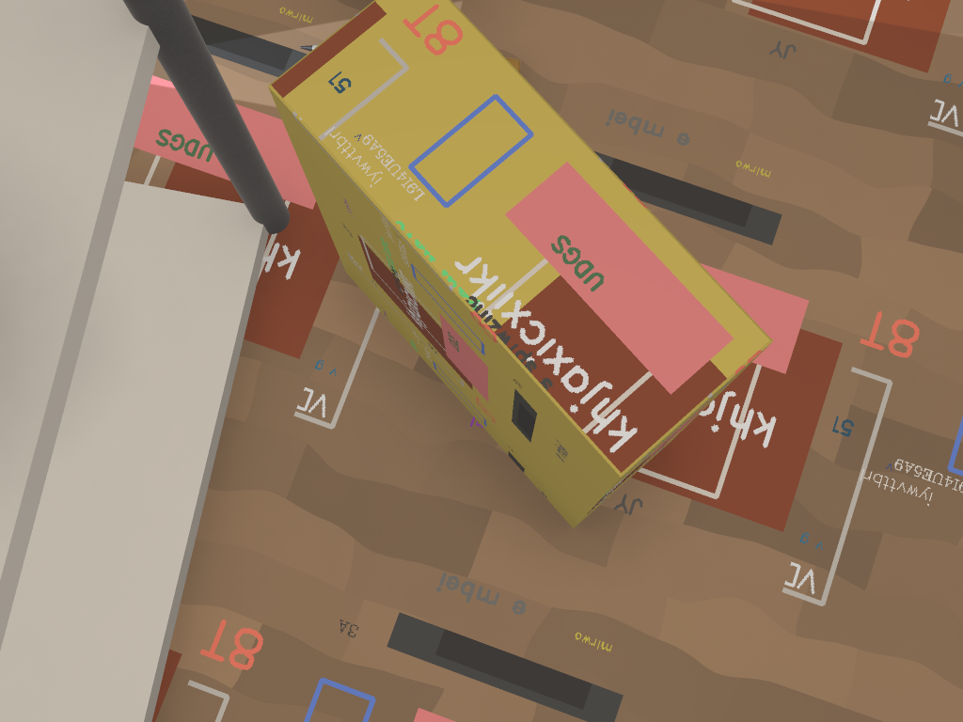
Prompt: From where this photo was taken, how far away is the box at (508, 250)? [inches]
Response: 14.8 in

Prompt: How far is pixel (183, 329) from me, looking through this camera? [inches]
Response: 22.7 in

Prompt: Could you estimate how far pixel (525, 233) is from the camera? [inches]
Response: 14.8 in

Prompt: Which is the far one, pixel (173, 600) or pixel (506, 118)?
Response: pixel (173, 600)

